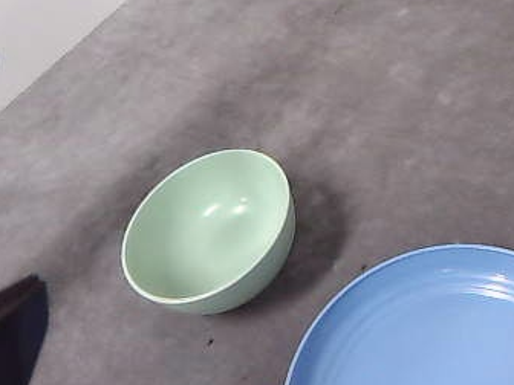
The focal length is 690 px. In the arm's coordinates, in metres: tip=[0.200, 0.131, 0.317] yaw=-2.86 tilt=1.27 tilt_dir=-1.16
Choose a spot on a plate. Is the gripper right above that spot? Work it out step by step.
Plate: at (448, 379)
Going straight down, the gripper lands: below the image
Offset right in the image ≈ -0.023 m
Offset up in the image ≈ 0.142 m
Image right, in the arm's axes = (cos(yaw), sin(yaw)) = (cos(-2.86), sin(-2.86)) = (-0.961, -0.278)
Image up, in the arm's axes = (-sin(yaw), cos(yaw)) = (0.278, -0.961)
Move = offset right × image right + offset up × image up = -0.023 × (-0.961, -0.278) + 0.142 × (0.278, -0.961) = (0.062, -0.130) m
Goal = tip + move = (0.200, 0.131) + (0.062, -0.130) = (0.262, 0.001) m
Length of the move = √(0.062² + (-0.130)²) = 0.144 m
Lined up (within 0.02 m)? 0.144 ≥ 0.02, so no
